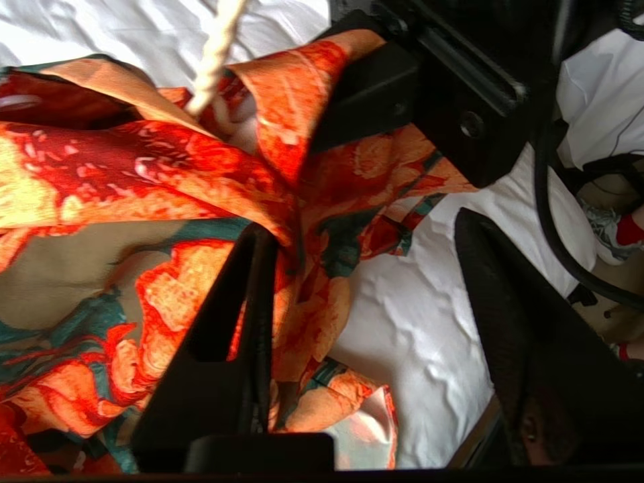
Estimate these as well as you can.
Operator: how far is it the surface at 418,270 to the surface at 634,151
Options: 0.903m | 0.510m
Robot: 0.903m
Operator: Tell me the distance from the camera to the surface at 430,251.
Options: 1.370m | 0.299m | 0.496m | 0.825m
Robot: 0.496m
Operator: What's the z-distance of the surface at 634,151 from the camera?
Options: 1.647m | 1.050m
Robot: 1.050m
